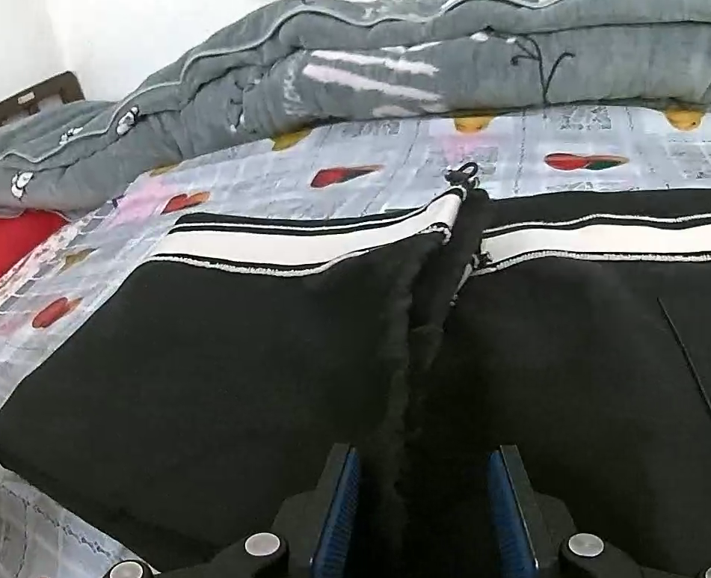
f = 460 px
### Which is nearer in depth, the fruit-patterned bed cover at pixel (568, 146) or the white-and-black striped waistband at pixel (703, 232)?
The white-and-black striped waistband.

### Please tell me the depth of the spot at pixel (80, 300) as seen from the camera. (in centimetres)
41.0 cm.

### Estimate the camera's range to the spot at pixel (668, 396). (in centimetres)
13.3 cm.

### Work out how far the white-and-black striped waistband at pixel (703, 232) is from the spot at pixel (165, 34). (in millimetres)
1146 mm.

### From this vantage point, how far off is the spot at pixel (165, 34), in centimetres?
93.2 cm.

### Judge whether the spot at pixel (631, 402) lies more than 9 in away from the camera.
No.

